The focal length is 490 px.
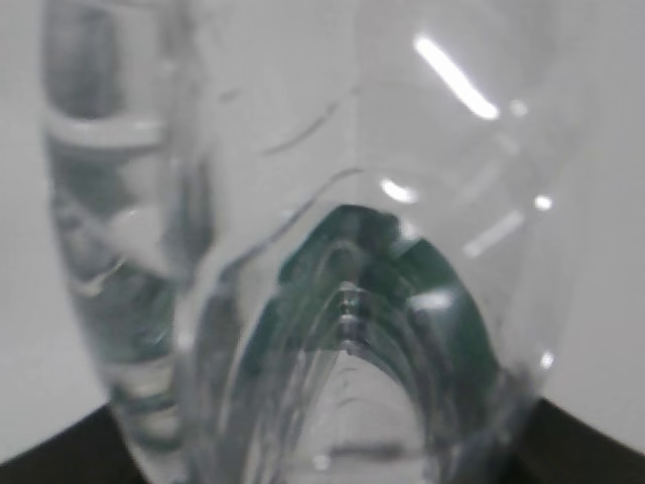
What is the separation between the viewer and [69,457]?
0.065 meters

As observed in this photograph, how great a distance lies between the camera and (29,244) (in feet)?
0.898

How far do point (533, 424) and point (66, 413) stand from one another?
1.092 ft

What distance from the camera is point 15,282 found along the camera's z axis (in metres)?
0.268

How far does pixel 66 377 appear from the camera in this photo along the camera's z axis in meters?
0.319

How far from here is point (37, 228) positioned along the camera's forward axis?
0.912 ft

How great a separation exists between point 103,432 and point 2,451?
0.270m

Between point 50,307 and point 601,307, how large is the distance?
31.4 centimetres

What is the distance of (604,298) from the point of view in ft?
0.887

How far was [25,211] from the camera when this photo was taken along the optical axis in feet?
0.878

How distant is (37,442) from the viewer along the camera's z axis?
0.300 m

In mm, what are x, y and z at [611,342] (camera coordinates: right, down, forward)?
(153, 63, 266)

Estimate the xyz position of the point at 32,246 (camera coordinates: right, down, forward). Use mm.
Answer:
(-161, 13, 276)

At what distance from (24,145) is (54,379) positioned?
0.481ft

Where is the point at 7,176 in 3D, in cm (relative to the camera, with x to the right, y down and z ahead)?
(-16.1, -2.4, 25.4)

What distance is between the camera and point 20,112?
255 mm
